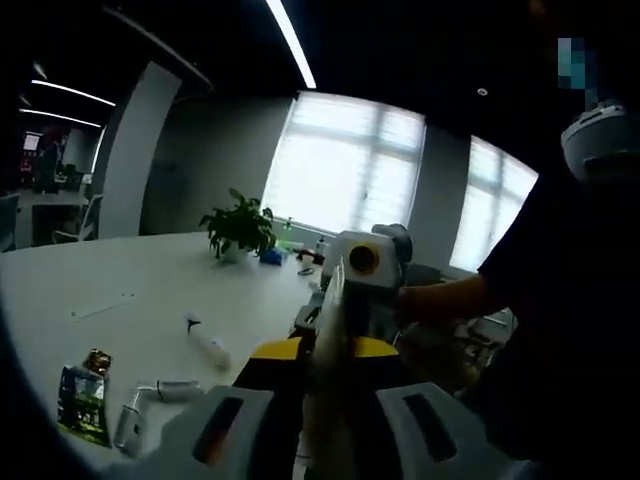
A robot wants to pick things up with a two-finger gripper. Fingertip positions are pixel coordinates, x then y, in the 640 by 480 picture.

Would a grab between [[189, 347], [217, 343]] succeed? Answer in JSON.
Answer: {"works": true}

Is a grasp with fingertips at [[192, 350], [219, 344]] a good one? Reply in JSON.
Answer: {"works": true}

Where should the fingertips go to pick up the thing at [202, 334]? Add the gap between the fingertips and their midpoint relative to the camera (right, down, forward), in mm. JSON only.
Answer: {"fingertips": [[185, 341], [210, 334]], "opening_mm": 73, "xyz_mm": [-294, 229, 393]}

